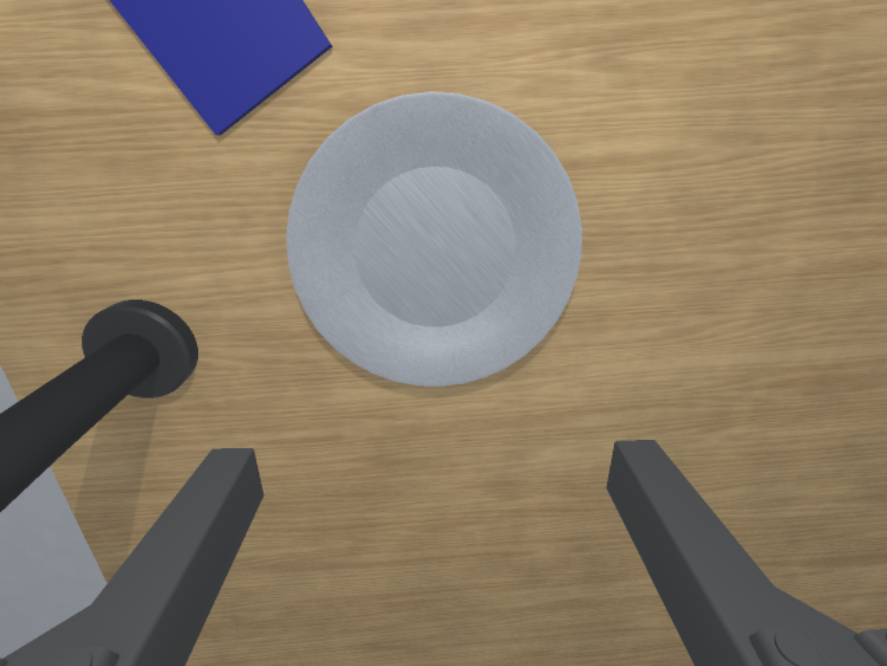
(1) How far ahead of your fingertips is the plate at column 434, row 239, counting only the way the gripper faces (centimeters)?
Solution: 30.5 centimeters
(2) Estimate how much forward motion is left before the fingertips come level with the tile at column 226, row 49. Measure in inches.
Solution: 11.8 inches
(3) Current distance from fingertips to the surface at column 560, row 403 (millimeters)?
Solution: 382 millimeters
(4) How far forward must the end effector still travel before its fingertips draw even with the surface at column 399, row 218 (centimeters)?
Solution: 30.5 centimeters
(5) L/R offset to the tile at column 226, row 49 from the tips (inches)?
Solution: Left by 5.7 inches
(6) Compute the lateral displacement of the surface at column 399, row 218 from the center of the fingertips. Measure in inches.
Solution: Left by 1.1 inches
